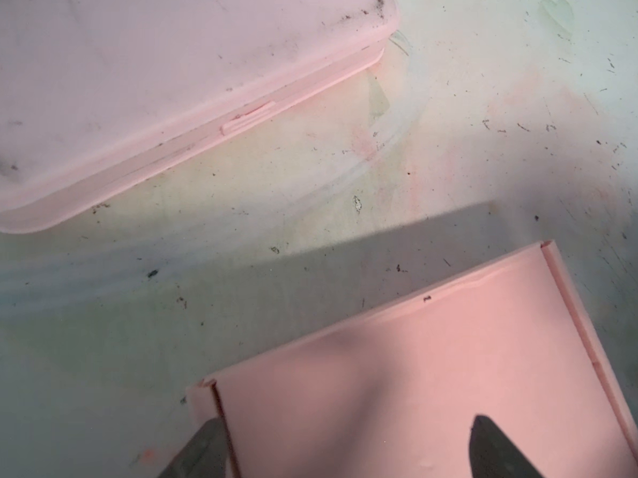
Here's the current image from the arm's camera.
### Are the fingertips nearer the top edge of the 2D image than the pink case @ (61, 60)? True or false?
False.

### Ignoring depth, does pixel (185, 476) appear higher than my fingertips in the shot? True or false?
False.

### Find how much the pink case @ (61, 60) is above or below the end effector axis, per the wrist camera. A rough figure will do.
Up 8 cm.

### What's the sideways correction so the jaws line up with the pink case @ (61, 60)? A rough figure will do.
Left 10 cm.

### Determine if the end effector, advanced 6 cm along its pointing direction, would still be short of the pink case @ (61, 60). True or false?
True.

